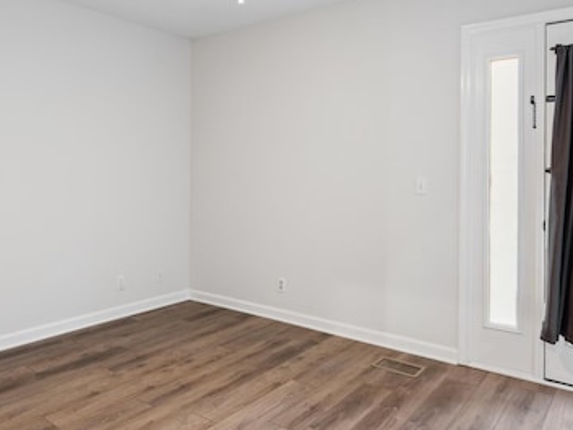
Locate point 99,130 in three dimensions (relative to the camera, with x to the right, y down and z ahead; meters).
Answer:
(-1.74, -0.79, 4.36)

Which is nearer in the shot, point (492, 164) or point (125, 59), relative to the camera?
point (492, 164)

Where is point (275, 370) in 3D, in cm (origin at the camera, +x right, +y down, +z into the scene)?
(-8, 109, 345)

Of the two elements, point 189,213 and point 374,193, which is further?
point 189,213

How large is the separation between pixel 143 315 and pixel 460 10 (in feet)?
12.6

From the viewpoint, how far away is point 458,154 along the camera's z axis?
3474 millimetres

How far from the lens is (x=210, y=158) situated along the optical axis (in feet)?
16.7

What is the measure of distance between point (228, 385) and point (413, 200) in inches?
75.4

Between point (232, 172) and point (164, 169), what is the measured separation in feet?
2.42

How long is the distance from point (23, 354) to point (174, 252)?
70.8 inches

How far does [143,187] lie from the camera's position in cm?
480

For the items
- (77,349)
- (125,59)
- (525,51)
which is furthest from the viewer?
(125,59)

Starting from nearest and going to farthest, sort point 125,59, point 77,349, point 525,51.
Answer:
1. point 525,51
2. point 77,349
3. point 125,59

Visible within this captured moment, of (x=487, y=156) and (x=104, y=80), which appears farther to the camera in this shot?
(x=104, y=80)

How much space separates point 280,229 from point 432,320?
161 centimetres

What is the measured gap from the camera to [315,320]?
170 inches

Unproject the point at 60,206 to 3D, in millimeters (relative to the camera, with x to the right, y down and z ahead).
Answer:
(-1964, -78, 4119)

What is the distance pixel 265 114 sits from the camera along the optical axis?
4.60 metres

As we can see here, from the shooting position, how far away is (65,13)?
13.1 feet

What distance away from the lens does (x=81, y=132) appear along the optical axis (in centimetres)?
421

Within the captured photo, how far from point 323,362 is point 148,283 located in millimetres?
2155

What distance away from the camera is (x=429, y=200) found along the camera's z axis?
3.65 m

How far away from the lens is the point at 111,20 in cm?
435
